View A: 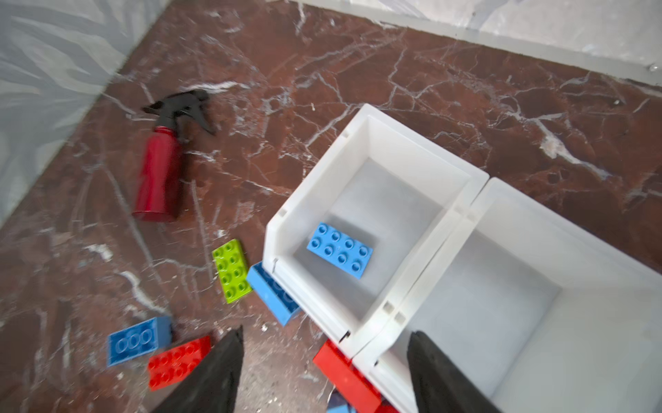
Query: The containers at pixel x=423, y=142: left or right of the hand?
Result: Horizontally, the containers at pixel x=423, y=142 are offset from the gripper to the right.
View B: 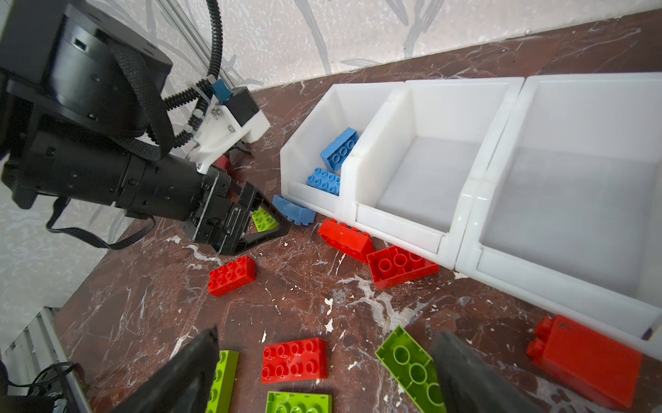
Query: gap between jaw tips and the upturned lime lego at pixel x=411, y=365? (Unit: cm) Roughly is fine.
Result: The upturned lime lego at pixel x=411, y=365 is located 14 cm from the end effector's fingertips.
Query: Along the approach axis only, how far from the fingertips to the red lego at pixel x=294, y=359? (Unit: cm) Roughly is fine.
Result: The approach-axis offset between the TCP and the red lego at pixel x=294, y=359 is 8 cm.
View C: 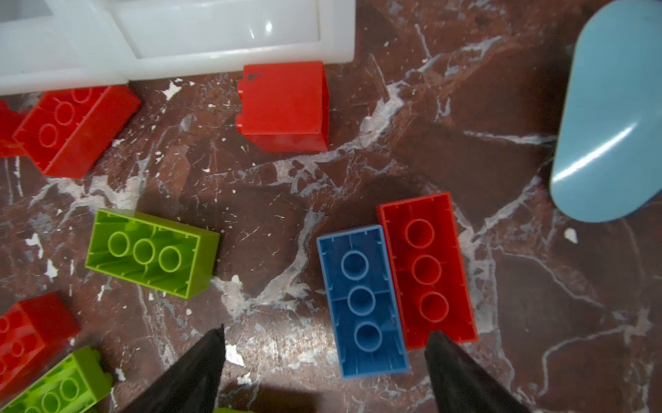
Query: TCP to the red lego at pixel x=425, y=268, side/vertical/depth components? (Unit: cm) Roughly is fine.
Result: Measured from the fingertips in the gripper frame, the red lego at pixel x=425, y=268 lies 5 cm right, 2 cm up and 2 cm forward.
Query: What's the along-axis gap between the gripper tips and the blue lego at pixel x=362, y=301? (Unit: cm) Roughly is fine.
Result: The forward offset of the blue lego at pixel x=362, y=301 from the gripper's fingertips along the approach axis is 2 cm.
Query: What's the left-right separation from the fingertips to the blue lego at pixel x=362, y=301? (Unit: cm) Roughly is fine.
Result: For the fingers to line up with the blue lego at pixel x=362, y=301, the hand should shift 2 cm right.
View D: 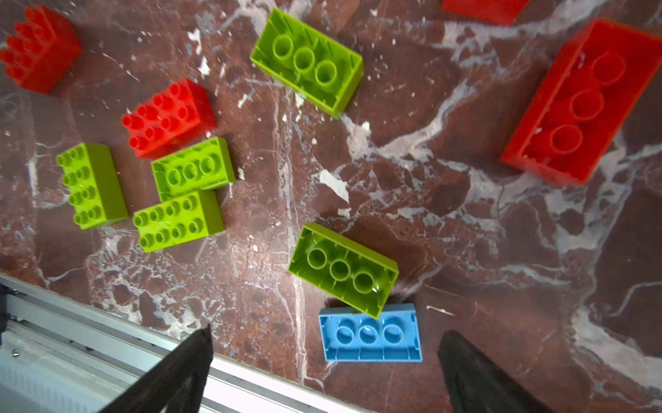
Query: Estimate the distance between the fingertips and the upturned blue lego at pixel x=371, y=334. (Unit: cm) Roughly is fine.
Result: Measured from the fingertips, the upturned blue lego at pixel x=371, y=334 is 8 cm away.
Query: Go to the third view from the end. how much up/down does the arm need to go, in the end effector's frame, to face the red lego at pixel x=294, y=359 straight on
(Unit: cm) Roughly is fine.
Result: In the gripper's own frame, the red lego at pixel x=294, y=359's up/down displacement from the approach line is 14 cm down.
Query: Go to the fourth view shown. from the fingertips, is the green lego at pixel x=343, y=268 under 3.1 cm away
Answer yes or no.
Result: No.
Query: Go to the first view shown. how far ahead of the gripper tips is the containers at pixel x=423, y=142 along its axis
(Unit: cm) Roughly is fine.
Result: The fingertips would draw even with the containers at pixel x=423, y=142 after a forward move of 14 cm.
